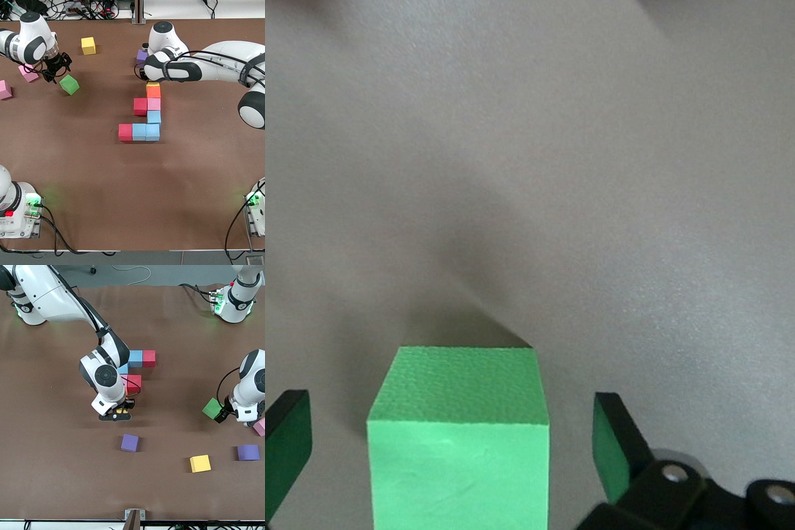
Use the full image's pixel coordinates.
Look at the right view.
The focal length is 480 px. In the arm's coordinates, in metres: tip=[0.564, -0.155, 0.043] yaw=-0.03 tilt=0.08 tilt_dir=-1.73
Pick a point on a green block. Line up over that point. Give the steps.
Green block: at (460, 439)
Spot straight below the gripper: (451, 419)
Error right in the picture ≈ 0.004 m
Error up in the picture ≈ -0.003 m
Picture right, in the arm's axes = (cos(yaw), sin(yaw)) = (cos(-0.03), sin(-0.03)) = (1.000, -0.030)
Picture up, in the arm's axes = (-sin(yaw), cos(yaw)) = (0.030, 1.000)
Move = error right · picture right + error up · picture up = 0.004 · (1.000, -0.030) + (-0.003) · (0.030, 1.000) = (0.004, -0.003) m
New position = tip + move = (0.564, -0.155) + (0.004, -0.003) = (0.568, -0.158) m
Length of the move = √(0.004² + (-0.003)²) = 0.005 m
Lined up before moving (within 0.02 m)? 0.005 < 0.02, so yes
